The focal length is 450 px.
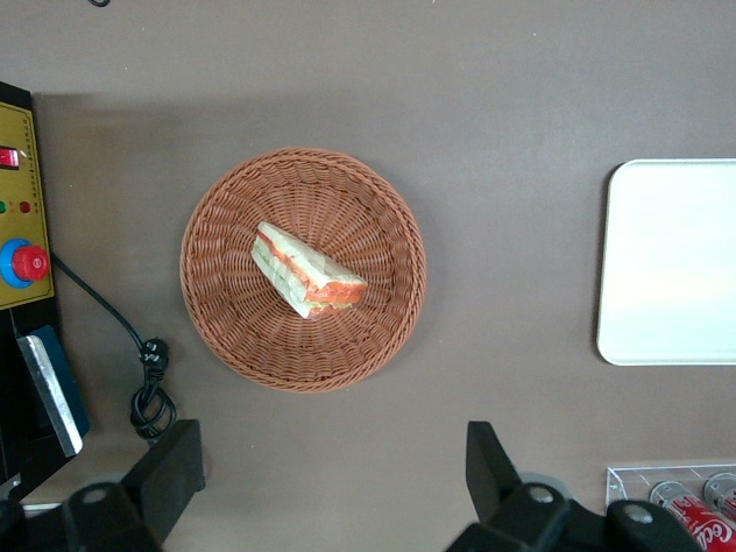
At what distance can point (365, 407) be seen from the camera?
61.6 cm

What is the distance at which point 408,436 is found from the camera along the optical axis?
0.621 metres

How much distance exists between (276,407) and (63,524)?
0.541m

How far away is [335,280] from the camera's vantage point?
47.9cm

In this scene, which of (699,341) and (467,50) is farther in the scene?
(699,341)

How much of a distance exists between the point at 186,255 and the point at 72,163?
0.670 ft

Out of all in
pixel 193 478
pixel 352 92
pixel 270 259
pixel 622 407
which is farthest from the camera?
pixel 622 407

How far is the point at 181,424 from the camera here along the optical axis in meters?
0.141

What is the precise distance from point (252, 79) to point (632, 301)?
0.561 meters

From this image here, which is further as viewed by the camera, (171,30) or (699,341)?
(699,341)

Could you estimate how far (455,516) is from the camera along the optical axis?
63.7cm

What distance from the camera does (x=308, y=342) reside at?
1.935 feet

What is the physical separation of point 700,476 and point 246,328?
2.159ft

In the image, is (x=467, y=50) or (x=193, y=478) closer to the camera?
(x=193, y=478)

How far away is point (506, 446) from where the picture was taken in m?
0.621

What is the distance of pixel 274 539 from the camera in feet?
2.129

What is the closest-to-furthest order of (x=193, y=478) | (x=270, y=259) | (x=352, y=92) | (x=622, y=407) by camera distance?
(x=193, y=478) < (x=270, y=259) < (x=352, y=92) < (x=622, y=407)

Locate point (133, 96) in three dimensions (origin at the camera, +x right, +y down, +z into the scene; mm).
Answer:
(-292, -224, 564)

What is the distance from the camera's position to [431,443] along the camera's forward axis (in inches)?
24.48

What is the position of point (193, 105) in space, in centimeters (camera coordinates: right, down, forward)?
(-21.6, -21.2, 56.4)

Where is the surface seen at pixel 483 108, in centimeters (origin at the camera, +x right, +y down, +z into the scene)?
(14.3, -20.6, 55.7)

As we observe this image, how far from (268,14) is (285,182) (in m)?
0.201

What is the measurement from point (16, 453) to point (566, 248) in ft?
2.290
